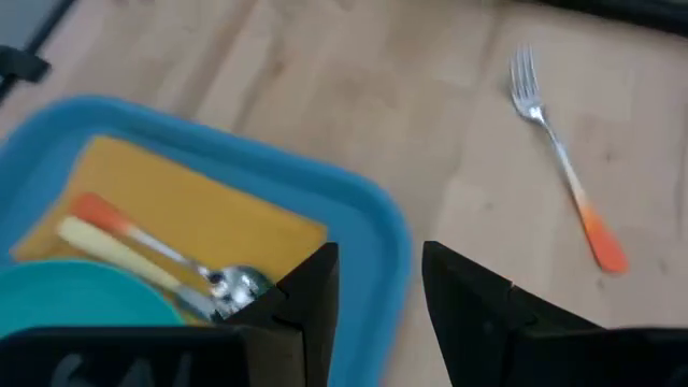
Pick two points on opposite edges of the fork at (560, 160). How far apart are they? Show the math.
Physical size ≈ 20.4 cm
Edges: (513, 57), (611, 272)
Size in the image = √((611 - 513)² + (272 - 57)²) = 236 px
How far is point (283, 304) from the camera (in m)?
0.065
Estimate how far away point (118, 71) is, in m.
0.334
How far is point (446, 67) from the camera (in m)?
0.324
